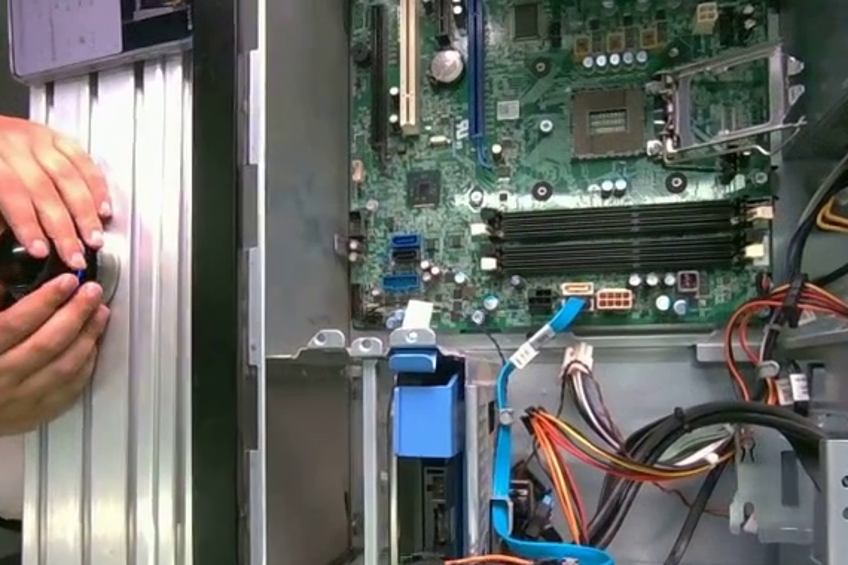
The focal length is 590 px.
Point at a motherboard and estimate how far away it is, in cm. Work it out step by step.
Pixel: (552, 149)
Edge pixels: (351, 165), (769, 165)
Size in the image = 769 - 351 = 418 px
True size ≈ 24.4 cm
Distance = focal length × true size / size in the image = 590 × 24.4 / 418 = 34.4 cm
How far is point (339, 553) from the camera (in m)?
0.36
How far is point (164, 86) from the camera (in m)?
0.43
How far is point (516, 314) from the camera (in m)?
0.35
